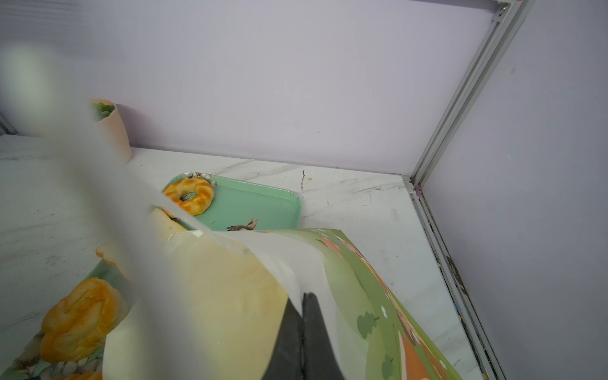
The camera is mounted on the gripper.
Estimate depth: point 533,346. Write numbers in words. thirty-one centimetres
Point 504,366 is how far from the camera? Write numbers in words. thirty-five centimetres
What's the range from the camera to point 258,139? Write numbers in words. fifty-eight centimetres
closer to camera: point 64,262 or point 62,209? point 64,262
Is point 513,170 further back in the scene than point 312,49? nope
